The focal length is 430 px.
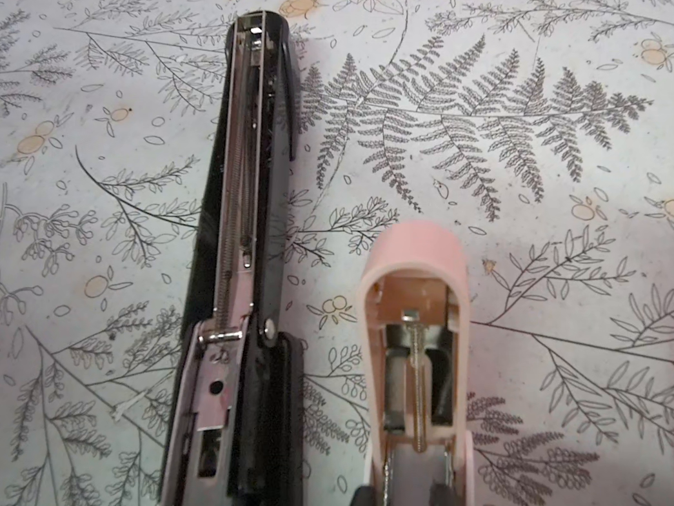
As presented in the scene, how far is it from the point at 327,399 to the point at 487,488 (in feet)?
0.179

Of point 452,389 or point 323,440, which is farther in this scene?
point 323,440

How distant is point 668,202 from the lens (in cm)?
14.6

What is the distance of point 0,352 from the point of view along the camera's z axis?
0.180 m

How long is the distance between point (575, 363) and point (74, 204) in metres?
0.211

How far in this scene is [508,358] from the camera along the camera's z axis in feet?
0.439

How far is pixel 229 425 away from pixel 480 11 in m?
0.214

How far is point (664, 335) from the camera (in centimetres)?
12.5

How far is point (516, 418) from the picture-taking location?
0.125 meters

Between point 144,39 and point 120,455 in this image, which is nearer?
point 120,455

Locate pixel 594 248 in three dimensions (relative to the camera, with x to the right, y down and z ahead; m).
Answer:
(0.093, -0.002, 0.144)

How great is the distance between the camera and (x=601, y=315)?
0.435ft

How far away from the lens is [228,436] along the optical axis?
0.114 metres

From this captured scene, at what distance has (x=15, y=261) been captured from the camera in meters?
0.200

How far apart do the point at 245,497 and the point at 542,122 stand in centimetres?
16.8

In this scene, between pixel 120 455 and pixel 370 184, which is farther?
pixel 370 184

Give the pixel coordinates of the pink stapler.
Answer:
[413, 263]

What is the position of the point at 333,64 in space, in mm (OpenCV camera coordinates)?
(0, -87, 220)
